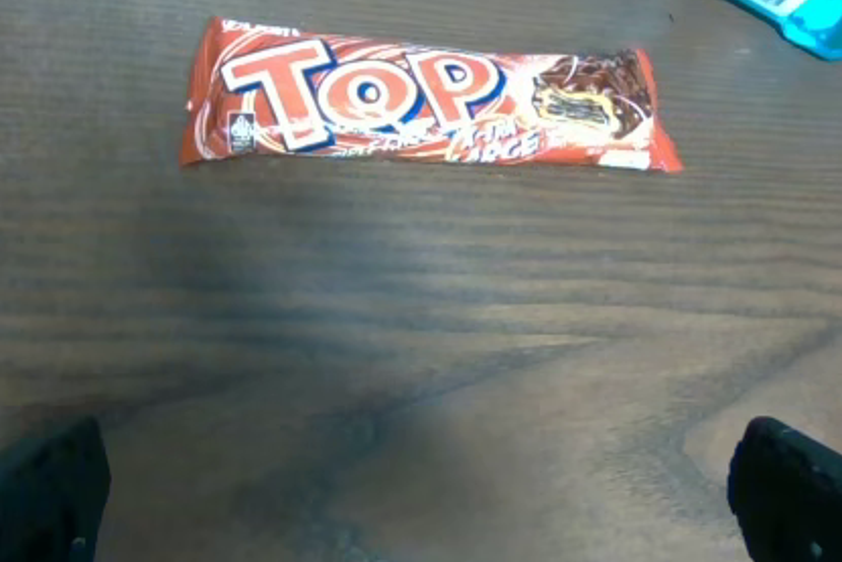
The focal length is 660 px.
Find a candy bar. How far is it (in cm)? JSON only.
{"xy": [299, 94], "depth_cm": 20.7}
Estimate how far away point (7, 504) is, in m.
0.078
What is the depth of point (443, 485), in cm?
18.2
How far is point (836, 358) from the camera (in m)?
0.237
